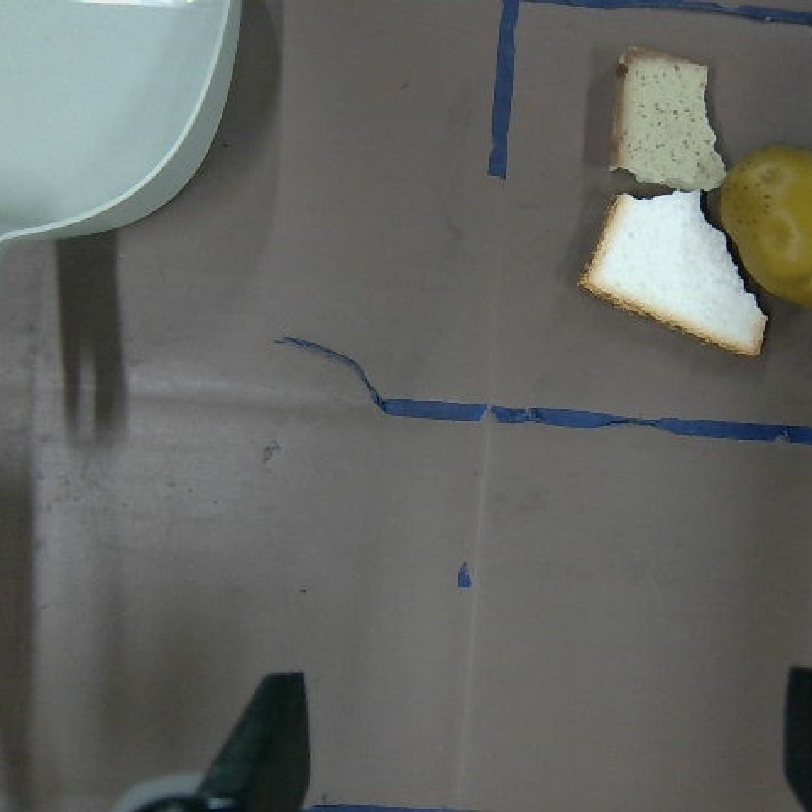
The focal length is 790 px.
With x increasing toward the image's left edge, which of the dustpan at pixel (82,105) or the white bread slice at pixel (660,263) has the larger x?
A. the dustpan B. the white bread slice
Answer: A. the dustpan
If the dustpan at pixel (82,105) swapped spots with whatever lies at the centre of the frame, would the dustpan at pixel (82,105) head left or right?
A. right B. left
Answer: A. right
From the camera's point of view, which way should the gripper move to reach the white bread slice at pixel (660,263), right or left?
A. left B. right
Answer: B. right
